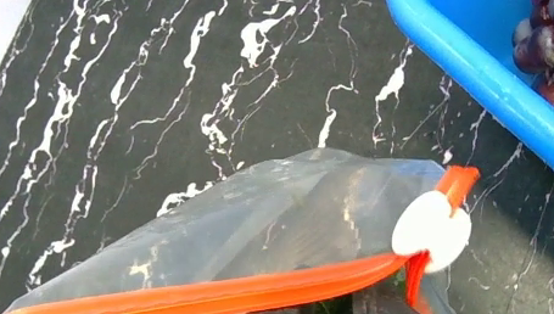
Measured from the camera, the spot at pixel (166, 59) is 47.2 centimeters away.
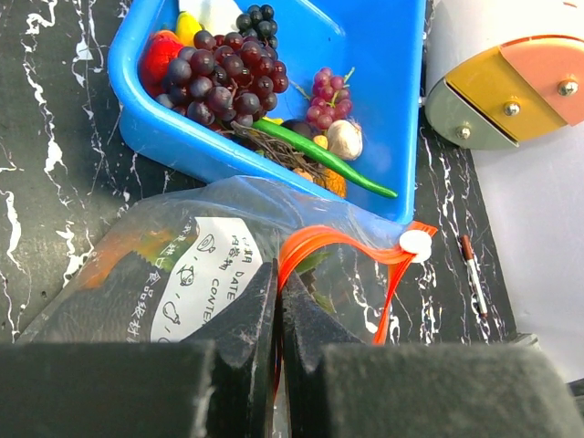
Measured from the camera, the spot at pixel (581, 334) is 70.5 centimeters away.
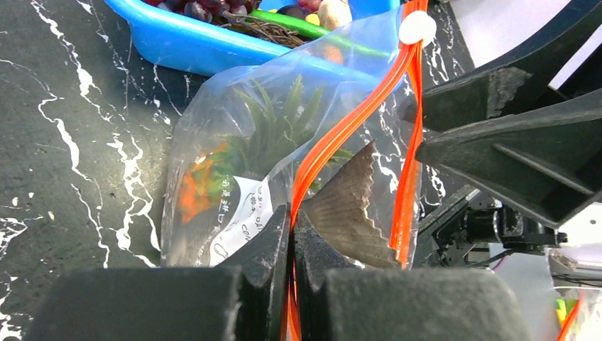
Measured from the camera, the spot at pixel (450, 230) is 54.0 centimeters away.
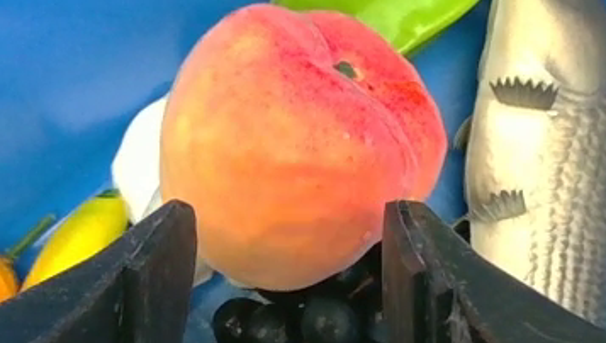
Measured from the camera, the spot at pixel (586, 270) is 23.2 centimeters away.
